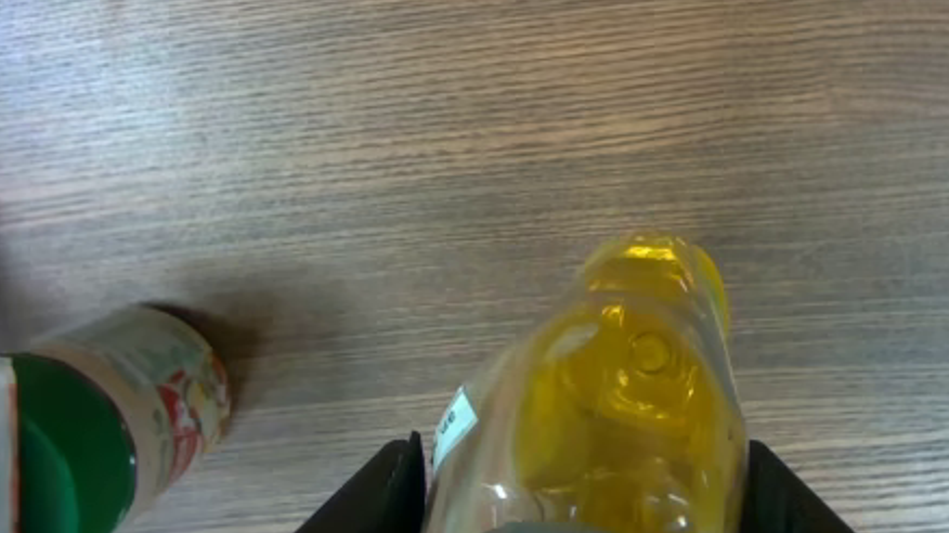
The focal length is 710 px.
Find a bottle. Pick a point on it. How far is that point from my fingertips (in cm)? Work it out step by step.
Where the fingertips would meet: at (576, 475), depth ≈ 9.5 cm
Bottle: at (120, 380), depth ≈ 21.1 cm
Ahead = object depth − fingertip depth = 21.1 − 9.5 = 11.6 cm
Right of the fingertips ≈ -13.8 cm
Down from the fingertips ≈ 1.5 cm
Total distance = √(ahead² + right² + down²) = √(11.6² + (-13.8)² + 1.5²) = 18.1 cm
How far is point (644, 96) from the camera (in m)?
0.251
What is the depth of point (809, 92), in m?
0.251
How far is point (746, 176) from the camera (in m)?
0.254
